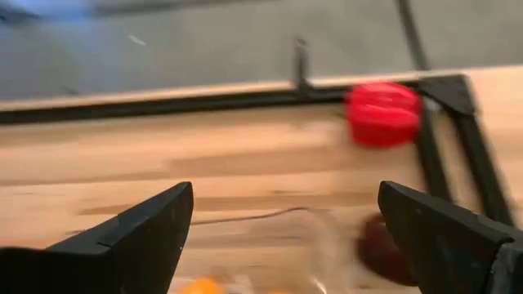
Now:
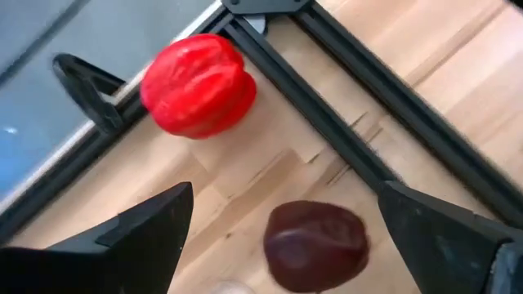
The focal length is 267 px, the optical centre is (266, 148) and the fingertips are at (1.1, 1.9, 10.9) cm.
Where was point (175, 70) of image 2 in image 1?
[382, 95]
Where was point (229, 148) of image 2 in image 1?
[359, 160]
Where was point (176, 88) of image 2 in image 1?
[376, 105]
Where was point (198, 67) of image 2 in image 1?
[396, 103]
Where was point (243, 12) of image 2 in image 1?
[431, 94]
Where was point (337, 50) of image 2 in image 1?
[475, 152]
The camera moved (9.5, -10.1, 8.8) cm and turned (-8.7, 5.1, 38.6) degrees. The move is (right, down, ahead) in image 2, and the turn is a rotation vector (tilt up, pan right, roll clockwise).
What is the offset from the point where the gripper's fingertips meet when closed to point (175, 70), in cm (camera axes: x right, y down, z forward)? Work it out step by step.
Match in image 1: (382, 95)
Lens distortion: small
Without the rotation = (382, 95) rotated by (8.7, -5.1, -38.6) degrees = (290, 0)
Shift in x = 290 − 175 = 115 px
Pixels from centre = 290 − 266 = 24 px
Depth = (focal length × move right − pixels from centre × move ahead) ÷ shift = (267 × 9.5 − 24 × 8.8) ÷ 115 = (2536.5 − 211.2) ÷ 115 = 2325.3 ÷ 115 = 20.2 cm
Right of the camera = (x − centre x) × depth ÷ focal length = (175 − 266) × 20.2 ÷ 267 = -6.9 cm
Down from the camera = (y − centre y) × depth ÷ focal length = (70 − 148) × 20.2 ÷ 267 = -5.9 cm
From the fingertips = (right, down, depth) − fingertips = (-6.9, -5.9, 20.2) − (1.1, 1.9, 10.9) = (-8.0, -7.8, 9.3) cm
Would the fingertips close on that exact spot? no
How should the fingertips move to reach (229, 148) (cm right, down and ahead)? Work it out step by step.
Match in image 1: (359, 160)
Lens distortion: small
Without the rotation = (359, 160) rotated by (8.7, -5.1, -38.6) degrees = (311, 70)
Shift in x = 311 − 229 = 82 px
Pixels from centre = 311 − 266 = 45 px
Depth = (focal length × move right − pixels from centre × move ahead) ÷ shift = (267 × 9.5 − 45 × 8.8) ÷ 82 = (2536.5 − 396) ÷ 82 = 2140.5 ÷ 82 = 26.1 cm
Right of the camera = (x − centre x) × depth ÷ focal length = (229 − 266) × 26.1 ÷ 267 = -3.6 cm
Down from the camera = (y − centre y) × depth ÷ focal length = (148 − 148) × 26.1 ÷ 267 = 0.0 cm
From the fingertips = (right, down, depth) − fingertips = (-3.6, 0.0, 26.1) − (1.1, 1.9, 10.9) = (-4.7, -1.9, 15.2) cm
Would the fingertips close on that exact spot? no
